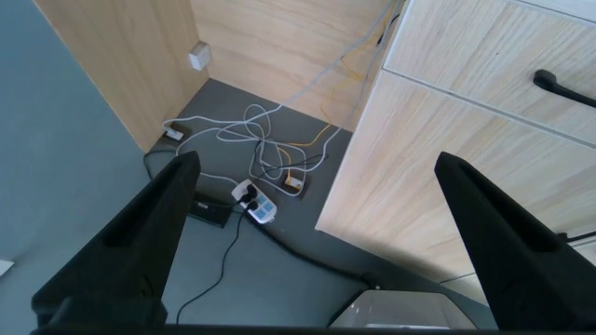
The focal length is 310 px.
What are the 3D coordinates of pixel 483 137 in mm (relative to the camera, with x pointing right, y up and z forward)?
(251, 47, 413)

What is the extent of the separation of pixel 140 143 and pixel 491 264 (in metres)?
1.07

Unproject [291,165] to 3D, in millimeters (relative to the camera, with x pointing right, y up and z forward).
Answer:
(-18, 23, 1054)

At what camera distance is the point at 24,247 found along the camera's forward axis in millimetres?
895

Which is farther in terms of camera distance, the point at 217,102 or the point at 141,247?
the point at 217,102

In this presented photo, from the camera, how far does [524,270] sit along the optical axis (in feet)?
0.26

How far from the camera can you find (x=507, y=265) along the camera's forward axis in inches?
3.46

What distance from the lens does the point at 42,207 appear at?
95.0 centimetres

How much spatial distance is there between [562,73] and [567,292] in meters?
0.34

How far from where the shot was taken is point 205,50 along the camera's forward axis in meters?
1.06

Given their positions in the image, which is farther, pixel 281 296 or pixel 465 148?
pixel 281 296

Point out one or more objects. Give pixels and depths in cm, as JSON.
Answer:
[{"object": "floor", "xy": [74, 139], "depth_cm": 115.3}]

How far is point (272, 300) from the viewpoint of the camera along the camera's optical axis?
0.88 m

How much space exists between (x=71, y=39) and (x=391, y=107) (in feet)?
2.32

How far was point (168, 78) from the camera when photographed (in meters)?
0.99

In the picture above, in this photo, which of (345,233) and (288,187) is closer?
(345,233)

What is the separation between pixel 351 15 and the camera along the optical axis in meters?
0.78

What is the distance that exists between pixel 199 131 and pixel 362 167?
27.57 inches
